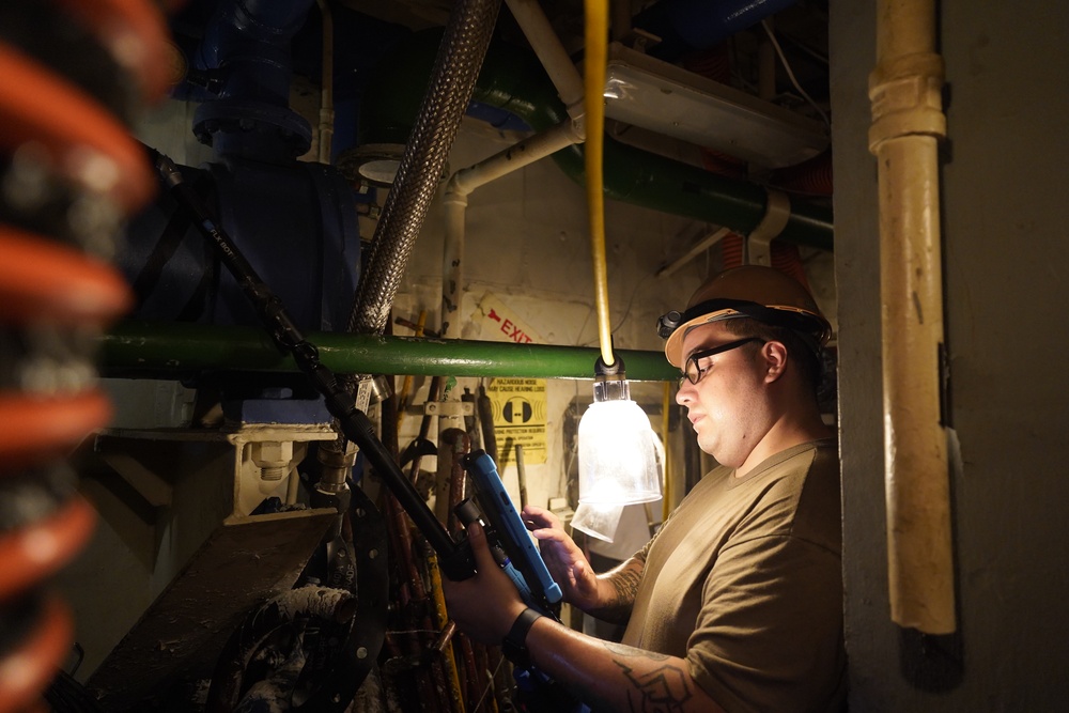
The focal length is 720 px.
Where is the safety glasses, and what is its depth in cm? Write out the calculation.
Location: (697, 356)
Edges: (679, 377), (756, 337)
Size in pixels = √((756 - 679)² + (377 - 337)²) = 87 px
Physical size ≈ 14.9 cm
Distance from the camera = focal length × physical size / size in pixels = 720 × 14.9 / 87 = 123.3 cm
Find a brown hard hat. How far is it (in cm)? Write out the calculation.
Location: (746, 301)
Edges: (661, 319), (812, 299)
Size in pixels = √((812 - 661)² + (319 - 299)²) = 152 px
Physical size ≈ 25.9 cm
Distance from the camera = focal length × physical size / size in pixels = 720 × 25.9 / 152 = 122.7 cm
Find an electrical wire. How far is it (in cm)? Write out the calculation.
Location: (792, 74)
Edges: (761, 20), (829, 129)
Size in pixels = √((829 - 761)² + (129 - 20)²) = 128 px
Physical size ≈ 29.8 cm
Distance from the camera = focal length × physical size / size in pixels = 720 × 29.8 / 128 = 167.6 cm
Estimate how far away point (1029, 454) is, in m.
0.643
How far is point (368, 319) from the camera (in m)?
1.141
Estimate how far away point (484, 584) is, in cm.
103.5
